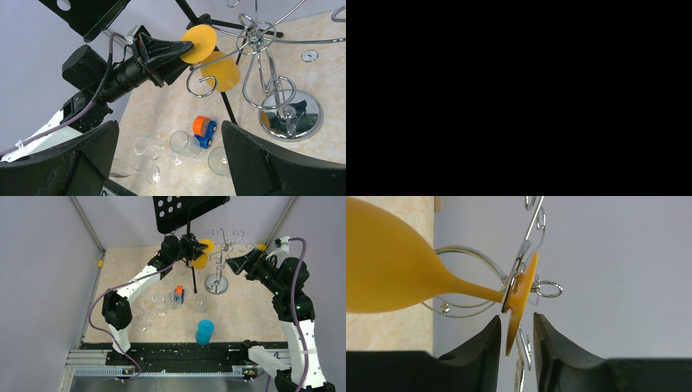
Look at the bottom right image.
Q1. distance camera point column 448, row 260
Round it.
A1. 69cm.

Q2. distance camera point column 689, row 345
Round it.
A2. 62cm.

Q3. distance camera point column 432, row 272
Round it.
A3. 14cm.

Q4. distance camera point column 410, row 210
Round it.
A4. 50cm.

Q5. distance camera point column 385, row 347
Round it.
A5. 47cm.

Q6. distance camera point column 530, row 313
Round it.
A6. 68cm.

